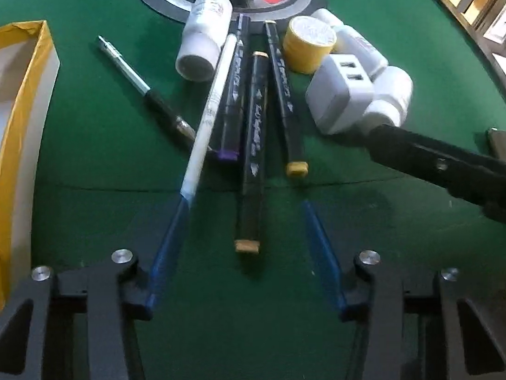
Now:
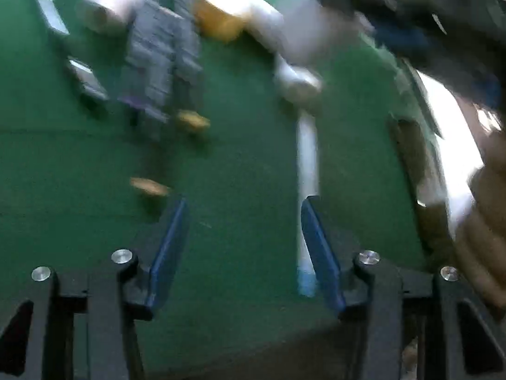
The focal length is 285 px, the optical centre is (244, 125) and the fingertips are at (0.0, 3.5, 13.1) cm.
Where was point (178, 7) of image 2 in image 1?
[262, 42]
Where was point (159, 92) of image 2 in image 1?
[251, 137]
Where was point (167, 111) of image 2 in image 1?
[262, 157]
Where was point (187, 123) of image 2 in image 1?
[284, 169]
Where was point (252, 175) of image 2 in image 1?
[356, 216]
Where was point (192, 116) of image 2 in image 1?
[289, 161]
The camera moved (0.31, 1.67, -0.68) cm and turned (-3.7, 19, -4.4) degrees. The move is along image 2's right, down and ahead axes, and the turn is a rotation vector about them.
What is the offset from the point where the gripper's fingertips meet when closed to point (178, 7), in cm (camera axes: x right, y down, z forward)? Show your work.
Same point in image 1: (262, 42)
Lens distortion: too large to triangulate
Depth ≈ 23.1 cm
Right of the camera ≈ -5.7 cm
Down from the camera ≈ -10.4 cm
Offset = (right, down, depth) - fingertips = (-5.7, -10.4, 23.1) - (0.0, 3.5, 13.1) = (-5.7, -13.9, 10.0) cm
If I closed now, would that point be between the fingertips? no
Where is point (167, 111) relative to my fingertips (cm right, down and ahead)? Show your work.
Same point in image 1: (262, 157)
Lens distortion: small
Without the rotation = (262, 157) rotated by (3.7, -19, 4.4) degrees = (164, 137)
Disparity in y = 137 - 111 = 26 px
Pixels from centre = 137 - 125 = 12 px
Depth = (focal length × move down - pixels from centre × move ahead) / disparity = (285 × 1.67 - 12 × (-0.68)) / 26 = (475.95 - (-8.16)) / 26 = 484.11 / 26 = 18.6 cm
Right of the camera = (x - centre x) × depth / focal length = (167 - 244) × 18.6 / 285 = -5.0 cm
Down from the camera = (y - centre y) × depth / focal length = (111 - 125) × 18.6 / 285 = -0.9 cm
Offset = (right, down, depth) - fingertips = (-5.0, -0.9, 18.6) - (0.0, 3.5, 13.1) = (-5.0, -4.4, 5.5) cm
If I closed now, would that point be between the fingertips? no
